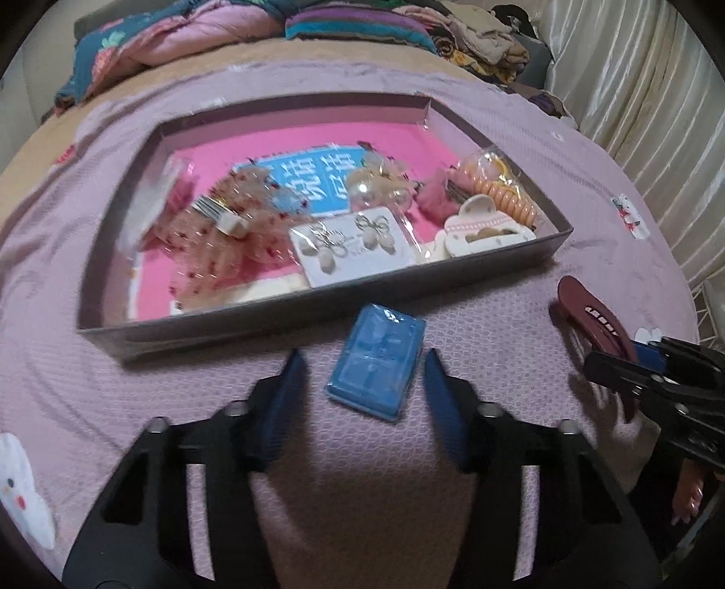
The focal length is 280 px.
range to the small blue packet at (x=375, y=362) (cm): 11
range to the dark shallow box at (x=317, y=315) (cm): 12
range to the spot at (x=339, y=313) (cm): 13
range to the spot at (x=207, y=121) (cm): 21
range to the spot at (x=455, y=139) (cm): 25
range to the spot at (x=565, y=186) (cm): 26
